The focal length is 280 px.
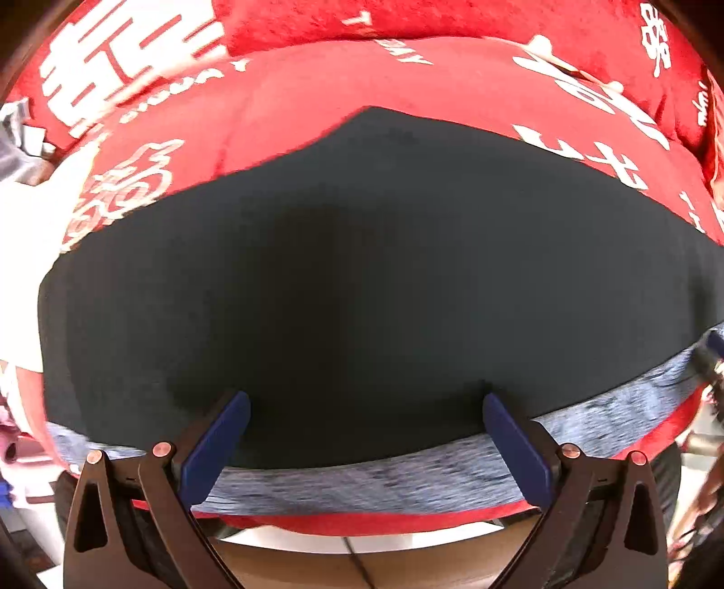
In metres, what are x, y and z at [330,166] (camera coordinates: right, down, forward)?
(-0.017, -0.072, 0.129)

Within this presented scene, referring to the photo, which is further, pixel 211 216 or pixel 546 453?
pixel 211 216

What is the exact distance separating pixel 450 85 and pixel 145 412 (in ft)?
1.104

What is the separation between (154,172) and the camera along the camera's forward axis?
18.4cm

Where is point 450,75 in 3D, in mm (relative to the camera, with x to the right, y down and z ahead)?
(85, -228, 194)

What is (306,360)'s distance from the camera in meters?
0.115

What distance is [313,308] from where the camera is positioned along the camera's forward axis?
4.70 inches

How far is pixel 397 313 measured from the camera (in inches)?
4.61

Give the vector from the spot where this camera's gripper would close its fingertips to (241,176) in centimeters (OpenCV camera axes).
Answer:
(-6.9, -10.9, 0.3)

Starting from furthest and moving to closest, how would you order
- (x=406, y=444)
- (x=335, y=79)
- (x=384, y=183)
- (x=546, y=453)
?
(x=335, y=79) > (x=384, y=183) > (x=406, y=444) > (x=546, y=453)

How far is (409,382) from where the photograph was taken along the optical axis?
4.38 inches

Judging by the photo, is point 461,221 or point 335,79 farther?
point 335,79

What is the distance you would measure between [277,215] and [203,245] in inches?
1.71

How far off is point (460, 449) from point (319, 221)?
0.119 m

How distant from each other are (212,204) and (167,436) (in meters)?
0.128

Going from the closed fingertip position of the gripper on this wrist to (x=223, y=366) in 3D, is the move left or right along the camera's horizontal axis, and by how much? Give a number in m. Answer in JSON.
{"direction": "left", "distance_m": 0.065}

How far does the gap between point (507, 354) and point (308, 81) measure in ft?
0.956

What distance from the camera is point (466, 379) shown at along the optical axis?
0.362 ft

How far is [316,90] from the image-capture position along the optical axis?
0.648ft

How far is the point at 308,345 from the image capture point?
11.6 centimetres

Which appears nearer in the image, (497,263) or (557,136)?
(497,263)

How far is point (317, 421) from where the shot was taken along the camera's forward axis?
0.358 ft

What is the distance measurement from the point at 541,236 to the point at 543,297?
33mm

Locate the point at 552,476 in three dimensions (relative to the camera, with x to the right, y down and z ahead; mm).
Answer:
(52, 46, 54)

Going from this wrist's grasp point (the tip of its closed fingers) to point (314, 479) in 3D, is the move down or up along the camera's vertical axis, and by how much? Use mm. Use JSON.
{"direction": "down", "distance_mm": 38}

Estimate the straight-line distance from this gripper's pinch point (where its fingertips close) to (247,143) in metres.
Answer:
0.212

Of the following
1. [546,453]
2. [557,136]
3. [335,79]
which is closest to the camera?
[546,453]
